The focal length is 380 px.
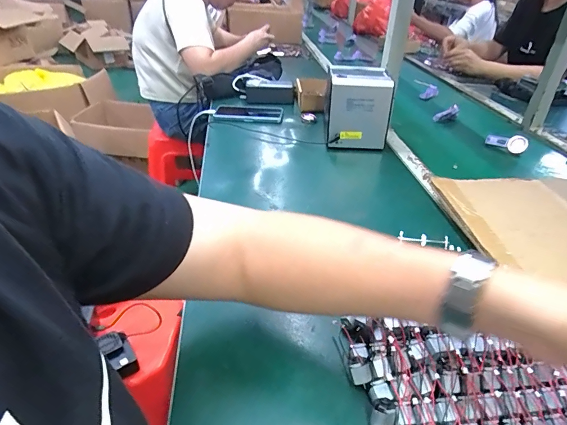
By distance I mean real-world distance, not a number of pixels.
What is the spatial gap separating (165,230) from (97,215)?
0.05m

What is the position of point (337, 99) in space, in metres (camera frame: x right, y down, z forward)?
(0.110, -0.229, 0.761)

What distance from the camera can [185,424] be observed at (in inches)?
13.19

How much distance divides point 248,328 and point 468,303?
247mm

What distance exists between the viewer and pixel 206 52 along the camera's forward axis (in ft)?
4.06

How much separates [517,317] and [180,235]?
24.5 centimetres

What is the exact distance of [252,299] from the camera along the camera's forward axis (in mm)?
349

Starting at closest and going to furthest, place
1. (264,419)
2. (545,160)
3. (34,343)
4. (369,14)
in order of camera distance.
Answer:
1. (34,343)
2. (264,419)
3. (545,160)
4. (369,14)

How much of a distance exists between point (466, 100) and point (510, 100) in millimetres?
208

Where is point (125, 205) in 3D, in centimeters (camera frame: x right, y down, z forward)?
(-10.8, -0.5, 27.2)

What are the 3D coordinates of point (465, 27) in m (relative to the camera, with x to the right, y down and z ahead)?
(1.111, -1.128, 2.228)

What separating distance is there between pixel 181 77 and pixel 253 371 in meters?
1.19

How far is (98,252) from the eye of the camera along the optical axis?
0.26 meters

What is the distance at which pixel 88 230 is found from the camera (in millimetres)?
255

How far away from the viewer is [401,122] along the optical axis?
1.00 metres

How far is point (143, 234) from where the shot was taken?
0.28 m

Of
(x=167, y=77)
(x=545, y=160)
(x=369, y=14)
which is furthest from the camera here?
(x=369, y=14)

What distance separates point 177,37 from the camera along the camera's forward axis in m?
1.25

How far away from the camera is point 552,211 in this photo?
54.4 cm

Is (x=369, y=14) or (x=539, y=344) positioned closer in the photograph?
(x=539, y=344)

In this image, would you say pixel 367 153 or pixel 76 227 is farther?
pixel 367 153

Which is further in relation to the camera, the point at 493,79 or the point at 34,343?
the point at 493,79

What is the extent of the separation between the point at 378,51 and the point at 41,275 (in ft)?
6.51
